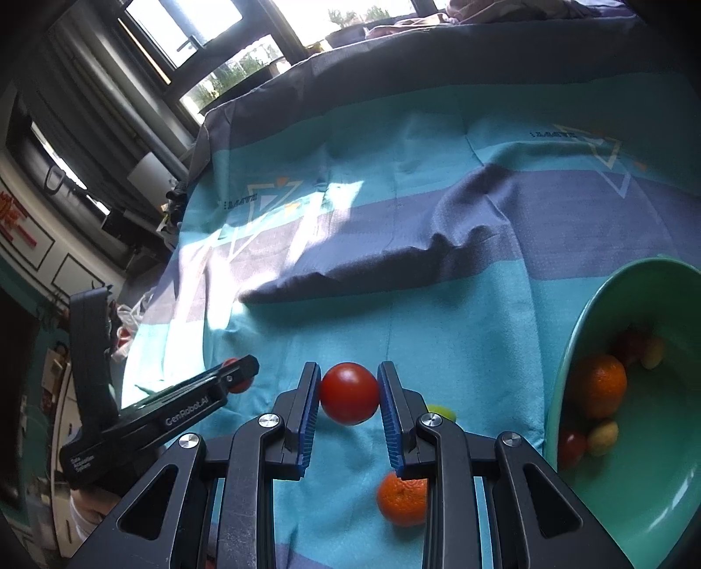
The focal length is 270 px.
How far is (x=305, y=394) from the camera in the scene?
0.09m

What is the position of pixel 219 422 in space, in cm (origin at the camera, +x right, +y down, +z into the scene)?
(-13.0, 12.3, 23.0)

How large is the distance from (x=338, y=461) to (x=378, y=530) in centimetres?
6.6

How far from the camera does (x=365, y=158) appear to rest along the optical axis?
0.40 metres

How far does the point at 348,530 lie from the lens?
5.74 inches

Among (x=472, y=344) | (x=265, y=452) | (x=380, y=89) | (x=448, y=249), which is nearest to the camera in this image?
(x=265, y=452)

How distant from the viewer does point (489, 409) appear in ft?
0.51

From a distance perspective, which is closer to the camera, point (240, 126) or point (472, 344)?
point (472, 344)

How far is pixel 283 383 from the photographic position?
243 mm

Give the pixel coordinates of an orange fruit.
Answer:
[599,385]

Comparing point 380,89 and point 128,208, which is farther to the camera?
point 128,208

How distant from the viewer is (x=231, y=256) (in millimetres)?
416

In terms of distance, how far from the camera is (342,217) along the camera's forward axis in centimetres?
34.5

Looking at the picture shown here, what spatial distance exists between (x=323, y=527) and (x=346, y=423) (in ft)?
0.43

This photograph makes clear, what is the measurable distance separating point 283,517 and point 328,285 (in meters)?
0.21

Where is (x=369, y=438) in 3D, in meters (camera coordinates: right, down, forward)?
(0.015, 0.106, 0.187)

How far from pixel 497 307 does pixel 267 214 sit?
1.302 feet

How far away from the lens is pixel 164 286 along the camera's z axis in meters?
0.48
